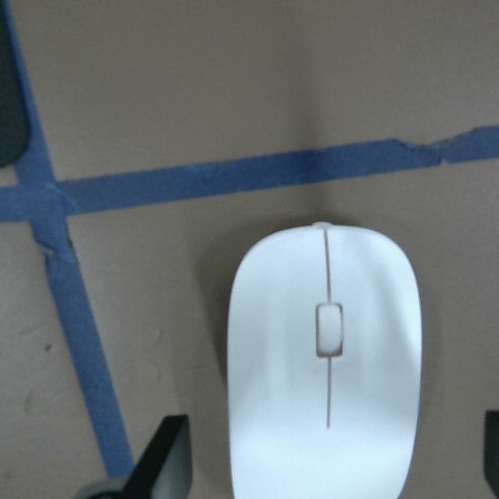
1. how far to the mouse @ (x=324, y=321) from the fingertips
1.8in
